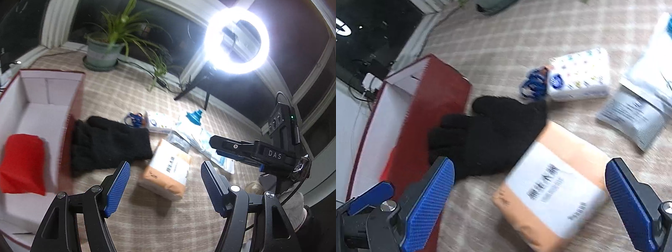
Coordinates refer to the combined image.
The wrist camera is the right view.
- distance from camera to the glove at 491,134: 305 millimetres
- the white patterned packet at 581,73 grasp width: 74 millimetres
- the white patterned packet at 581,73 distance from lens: 258 millimetres
